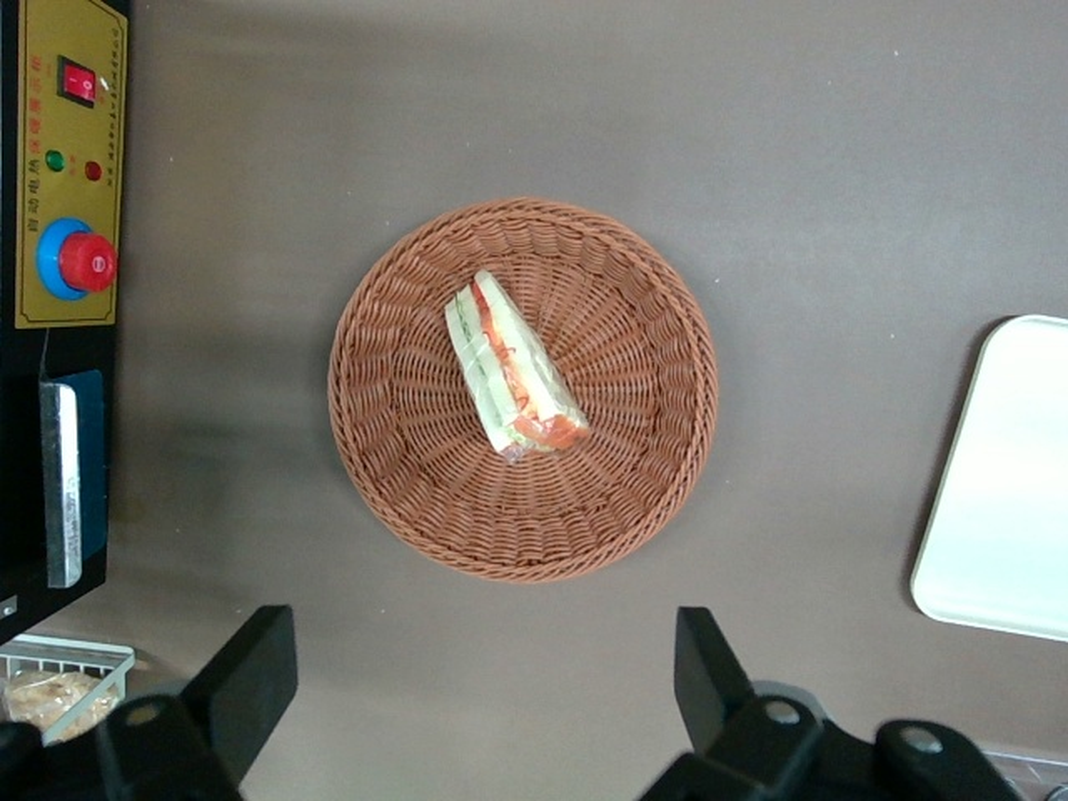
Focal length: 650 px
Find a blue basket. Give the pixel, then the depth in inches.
Not in view.
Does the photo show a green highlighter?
No.
